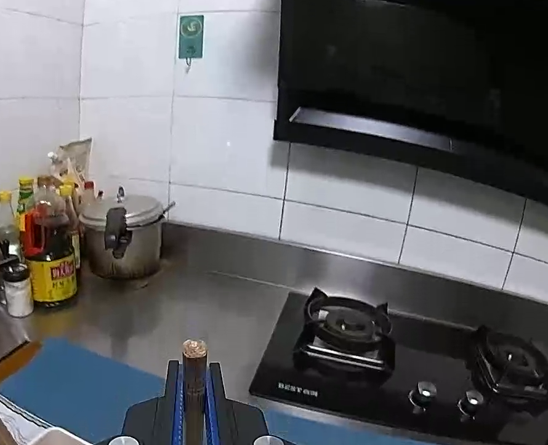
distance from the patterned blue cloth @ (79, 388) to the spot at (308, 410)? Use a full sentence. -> The distance separating the patterned blue cloth @ (79, 388) and the spot at (308, 410) is roughly 0.365 meters.
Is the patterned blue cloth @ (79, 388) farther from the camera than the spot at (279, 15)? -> No.
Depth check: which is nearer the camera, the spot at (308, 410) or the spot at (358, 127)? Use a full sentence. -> Comparing the spot at (308, 410) with the spot at (358, 127), the nearer to the camera is the spot at (308, 410).
